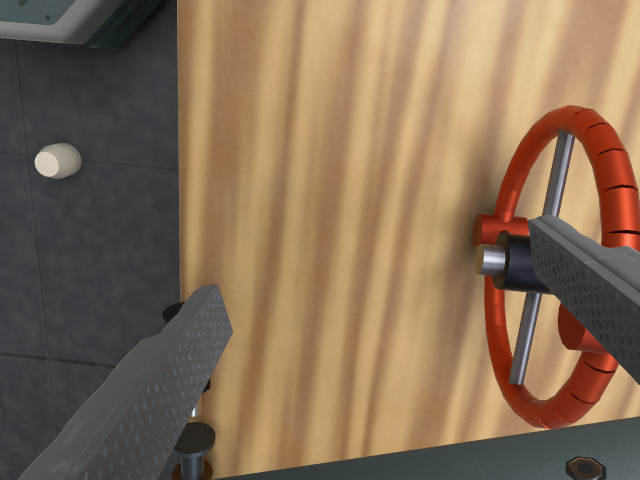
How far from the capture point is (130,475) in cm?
12.3

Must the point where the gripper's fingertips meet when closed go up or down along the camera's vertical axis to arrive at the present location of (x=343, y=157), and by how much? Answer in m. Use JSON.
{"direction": "up", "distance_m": 0.085}

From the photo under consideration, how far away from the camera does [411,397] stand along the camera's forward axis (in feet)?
1.561

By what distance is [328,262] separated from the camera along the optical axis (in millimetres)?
439

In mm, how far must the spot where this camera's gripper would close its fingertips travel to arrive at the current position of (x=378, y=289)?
241

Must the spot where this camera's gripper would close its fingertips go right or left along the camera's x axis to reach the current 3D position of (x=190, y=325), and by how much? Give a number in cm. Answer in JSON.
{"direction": "left", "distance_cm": 6.8}

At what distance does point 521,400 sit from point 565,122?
168mm

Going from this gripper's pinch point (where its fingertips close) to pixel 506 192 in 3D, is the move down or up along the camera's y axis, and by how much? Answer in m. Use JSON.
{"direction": "up", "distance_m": 0.053}

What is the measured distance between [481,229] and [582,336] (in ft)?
0.594

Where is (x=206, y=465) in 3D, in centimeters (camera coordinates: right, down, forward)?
(-11.4, 22.7, 49.7)

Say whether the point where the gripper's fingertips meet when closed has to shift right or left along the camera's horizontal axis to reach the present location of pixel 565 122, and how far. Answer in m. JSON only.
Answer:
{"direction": "right", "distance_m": 0.116}

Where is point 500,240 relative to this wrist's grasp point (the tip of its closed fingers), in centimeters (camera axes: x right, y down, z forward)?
(9.4, -1.6, 10.9)

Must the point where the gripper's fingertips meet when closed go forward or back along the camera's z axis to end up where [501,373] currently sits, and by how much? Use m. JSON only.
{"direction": "forward", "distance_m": 0.138}

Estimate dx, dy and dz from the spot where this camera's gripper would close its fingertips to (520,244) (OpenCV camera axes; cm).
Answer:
(10.0, -1.4, 9.2)

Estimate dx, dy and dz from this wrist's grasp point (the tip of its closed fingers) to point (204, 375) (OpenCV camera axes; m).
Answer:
(-0.063, 0.033, -0.029)

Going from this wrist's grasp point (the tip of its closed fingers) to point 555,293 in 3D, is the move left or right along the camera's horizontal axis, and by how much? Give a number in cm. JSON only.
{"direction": "right", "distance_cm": 6.2}

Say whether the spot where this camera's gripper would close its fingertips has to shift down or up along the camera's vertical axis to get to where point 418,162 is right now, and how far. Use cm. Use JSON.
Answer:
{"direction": "up", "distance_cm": 8.0}

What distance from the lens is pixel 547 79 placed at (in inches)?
14.95

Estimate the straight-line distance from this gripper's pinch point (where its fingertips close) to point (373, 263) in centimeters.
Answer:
23.2

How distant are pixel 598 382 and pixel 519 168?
17.6cm
